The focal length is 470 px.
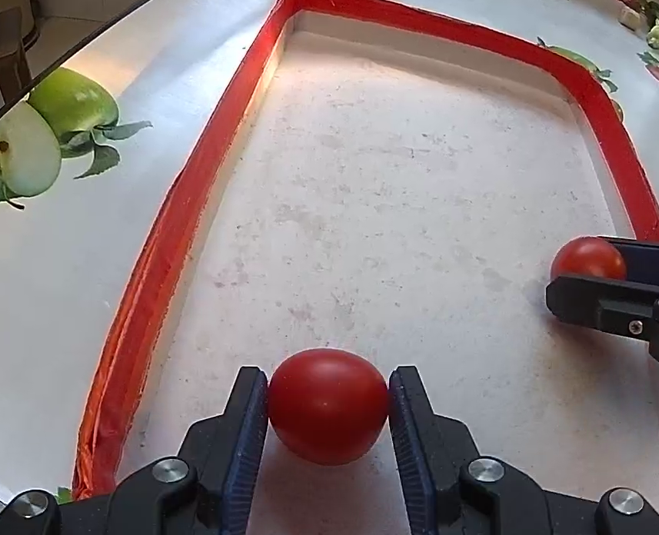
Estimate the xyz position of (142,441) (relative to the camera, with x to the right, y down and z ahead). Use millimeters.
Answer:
(-55, 52, 126)

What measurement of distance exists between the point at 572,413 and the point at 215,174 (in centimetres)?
16.2

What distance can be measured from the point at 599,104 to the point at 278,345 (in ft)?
0.806

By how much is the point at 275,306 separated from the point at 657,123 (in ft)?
1.127

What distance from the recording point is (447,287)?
0.581 ft

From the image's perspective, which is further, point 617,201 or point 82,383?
point 617,201

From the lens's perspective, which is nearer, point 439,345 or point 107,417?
point 107,417

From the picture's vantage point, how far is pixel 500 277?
0.184 m

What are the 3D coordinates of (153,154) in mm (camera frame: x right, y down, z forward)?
(-78, -50, 195)

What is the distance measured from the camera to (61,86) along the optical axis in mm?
188

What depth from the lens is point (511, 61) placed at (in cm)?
27.2

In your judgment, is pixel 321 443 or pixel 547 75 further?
pixel 547 75

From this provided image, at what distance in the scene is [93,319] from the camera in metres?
0.146

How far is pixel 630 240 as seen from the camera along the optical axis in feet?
0.541

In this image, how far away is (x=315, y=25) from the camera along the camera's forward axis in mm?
272

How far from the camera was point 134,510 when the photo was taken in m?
0.067

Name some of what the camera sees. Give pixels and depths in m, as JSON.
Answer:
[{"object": "red-rimmed tray", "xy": [166, 247], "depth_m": 0.140}, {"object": "red tomato", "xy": [327, 404], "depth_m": 0.112}]

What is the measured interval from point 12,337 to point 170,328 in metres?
0.058
